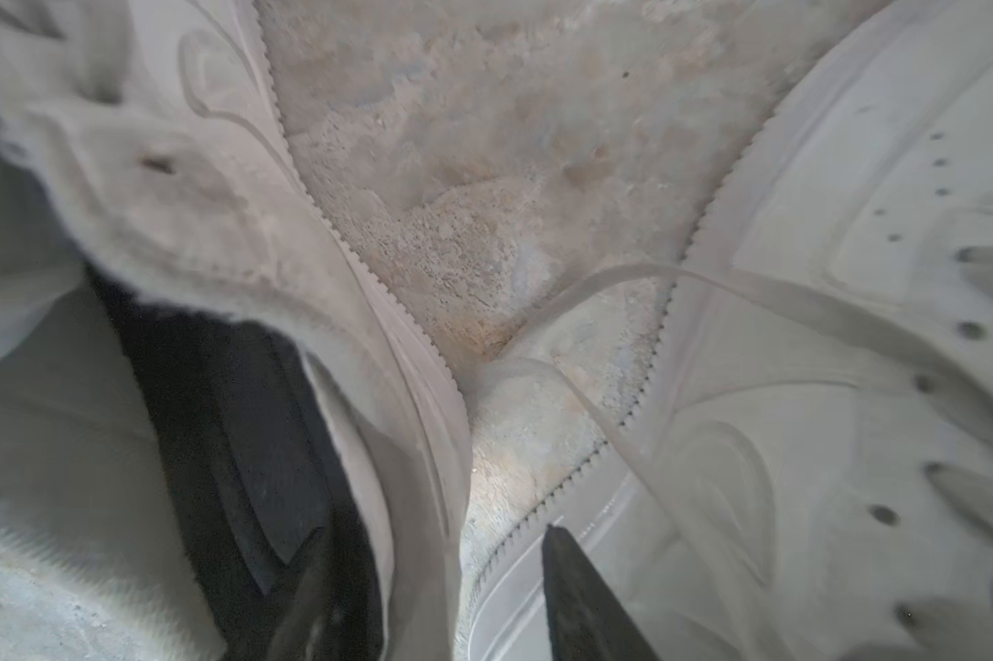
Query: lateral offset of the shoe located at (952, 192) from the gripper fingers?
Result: 10.9cm right
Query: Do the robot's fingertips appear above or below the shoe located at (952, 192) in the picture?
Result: below
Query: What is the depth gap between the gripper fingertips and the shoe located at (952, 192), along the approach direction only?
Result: about 3.4cm
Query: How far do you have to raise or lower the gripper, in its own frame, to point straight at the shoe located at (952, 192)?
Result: 6.2cm up
